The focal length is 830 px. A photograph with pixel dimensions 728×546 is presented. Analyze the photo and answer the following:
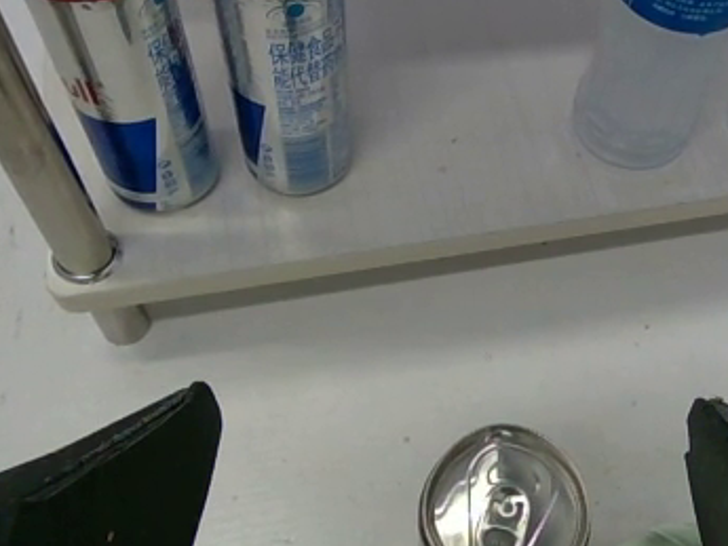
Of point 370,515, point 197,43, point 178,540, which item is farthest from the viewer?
point 197,43

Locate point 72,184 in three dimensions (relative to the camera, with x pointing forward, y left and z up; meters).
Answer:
(0.351, 0.115, 0.035)

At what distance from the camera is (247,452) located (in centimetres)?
41.6

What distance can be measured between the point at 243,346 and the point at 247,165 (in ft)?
0.317

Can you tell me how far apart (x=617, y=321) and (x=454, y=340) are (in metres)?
0.093

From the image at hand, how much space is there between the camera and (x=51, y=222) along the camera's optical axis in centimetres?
36.1

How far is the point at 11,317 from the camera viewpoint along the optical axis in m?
0.458

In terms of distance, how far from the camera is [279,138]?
379 mm

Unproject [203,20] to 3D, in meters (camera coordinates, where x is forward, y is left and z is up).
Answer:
(0.477, 0.086, 0.139)

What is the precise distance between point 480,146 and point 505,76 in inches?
2.06

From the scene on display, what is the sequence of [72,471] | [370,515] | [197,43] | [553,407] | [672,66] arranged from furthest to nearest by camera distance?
[197,43], [553,407], [370,515], [672,66], [72,471]

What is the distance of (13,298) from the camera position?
46.4 cm

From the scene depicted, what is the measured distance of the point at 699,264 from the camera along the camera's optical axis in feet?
1.534

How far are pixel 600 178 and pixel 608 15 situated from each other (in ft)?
0.277

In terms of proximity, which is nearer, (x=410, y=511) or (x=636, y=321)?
(x=410, y=511)

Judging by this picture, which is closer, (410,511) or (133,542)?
(133,542)

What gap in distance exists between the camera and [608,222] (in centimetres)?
41.5

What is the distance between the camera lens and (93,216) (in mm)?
373

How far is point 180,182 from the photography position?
15.60 inches

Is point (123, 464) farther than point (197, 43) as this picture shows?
No

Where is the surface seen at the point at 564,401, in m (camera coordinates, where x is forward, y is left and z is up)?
(0.425, -0.106, -0.068)

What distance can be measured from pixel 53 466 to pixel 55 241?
28.0 cm

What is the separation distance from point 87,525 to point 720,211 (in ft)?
1.299
